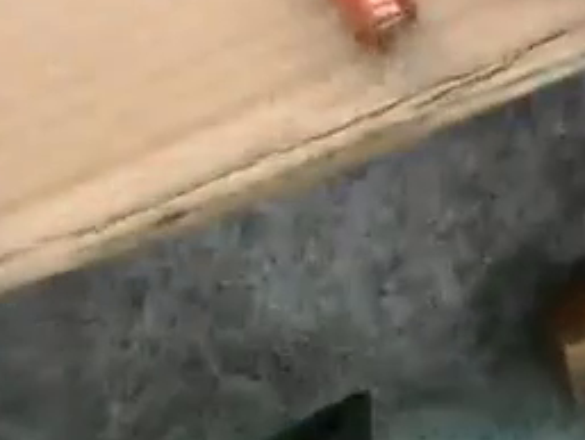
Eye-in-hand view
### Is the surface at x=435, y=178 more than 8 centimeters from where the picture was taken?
yes

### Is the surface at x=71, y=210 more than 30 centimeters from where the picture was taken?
no

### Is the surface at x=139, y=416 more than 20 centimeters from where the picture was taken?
no

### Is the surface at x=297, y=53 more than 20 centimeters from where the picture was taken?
no

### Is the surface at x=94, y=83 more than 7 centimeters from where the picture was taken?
yes

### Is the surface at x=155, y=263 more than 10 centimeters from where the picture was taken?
yes

